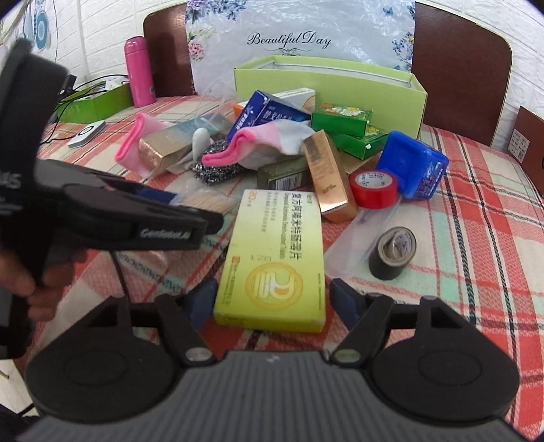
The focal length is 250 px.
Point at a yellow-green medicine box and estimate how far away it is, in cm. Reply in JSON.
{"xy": [276, 251], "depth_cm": 15.6}
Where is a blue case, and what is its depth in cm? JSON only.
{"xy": [413, 168], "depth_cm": 21.2}
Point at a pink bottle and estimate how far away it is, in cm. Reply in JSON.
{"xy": [138, 71], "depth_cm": 49.0}
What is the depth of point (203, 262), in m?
0.190
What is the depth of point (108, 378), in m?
0.040
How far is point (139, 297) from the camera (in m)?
0.164
